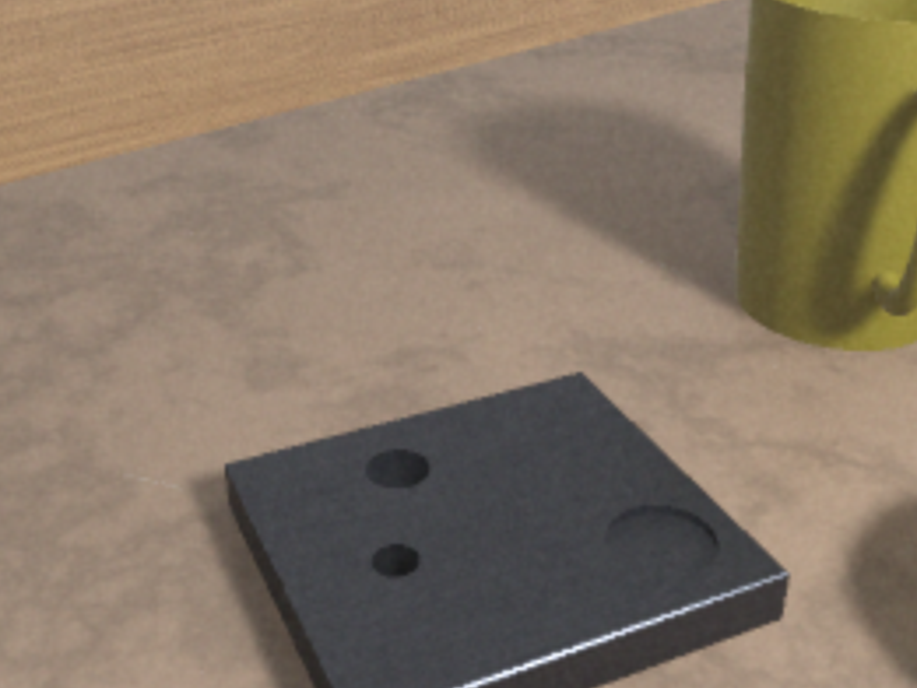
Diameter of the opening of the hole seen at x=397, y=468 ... 20 mm
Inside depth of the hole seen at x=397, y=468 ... 8 mm
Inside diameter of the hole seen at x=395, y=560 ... 14 mm
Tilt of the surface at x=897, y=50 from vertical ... 2 deg
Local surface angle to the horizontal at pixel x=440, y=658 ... 0 deg
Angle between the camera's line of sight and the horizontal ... 31 deg
